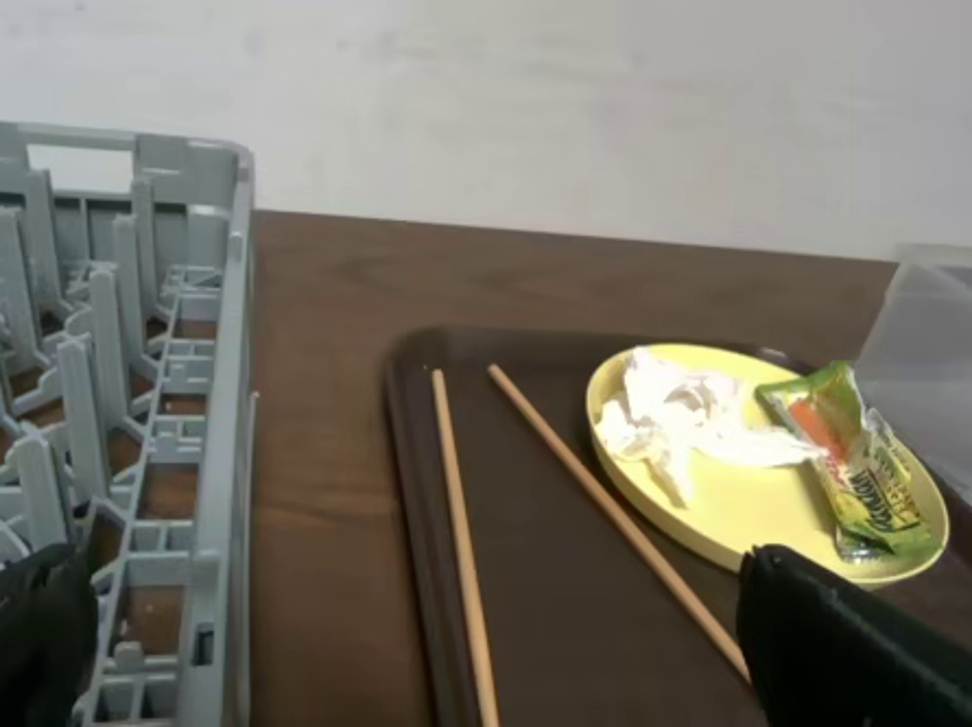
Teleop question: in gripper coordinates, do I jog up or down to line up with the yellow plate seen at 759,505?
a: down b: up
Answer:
a
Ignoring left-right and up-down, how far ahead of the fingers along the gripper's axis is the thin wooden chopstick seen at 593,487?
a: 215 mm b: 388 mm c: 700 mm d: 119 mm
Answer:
a
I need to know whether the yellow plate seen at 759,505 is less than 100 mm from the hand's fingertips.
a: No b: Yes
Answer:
a
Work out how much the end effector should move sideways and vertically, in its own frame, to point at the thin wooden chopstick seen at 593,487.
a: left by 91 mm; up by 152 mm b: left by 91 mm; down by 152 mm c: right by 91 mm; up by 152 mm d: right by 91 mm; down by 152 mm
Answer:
d
